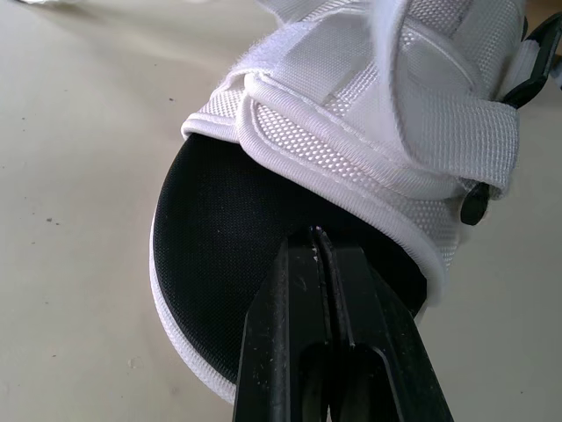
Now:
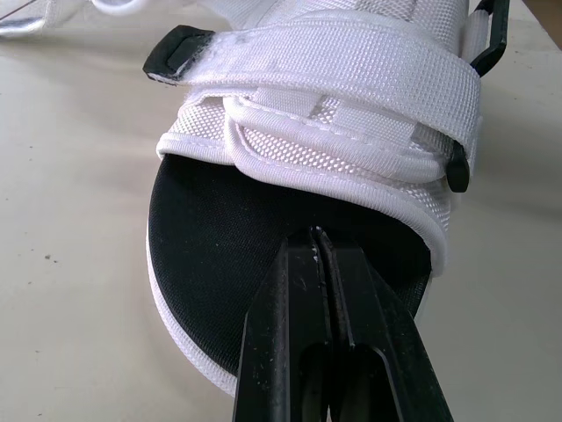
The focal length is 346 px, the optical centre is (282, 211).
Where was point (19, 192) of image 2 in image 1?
[17, 156]
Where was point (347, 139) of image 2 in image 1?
moved
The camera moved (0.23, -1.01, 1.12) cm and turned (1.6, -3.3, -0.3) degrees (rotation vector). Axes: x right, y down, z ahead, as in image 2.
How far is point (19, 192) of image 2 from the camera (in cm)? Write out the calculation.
Match in image 1: (17, 156)
Lens distortion: too large to triangulate
Estimated depth ≈ 11.9 cm
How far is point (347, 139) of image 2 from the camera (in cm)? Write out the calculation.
Match in image 1: it moved, so can't triangulate
Estimated depth ≈ 8.0 cm
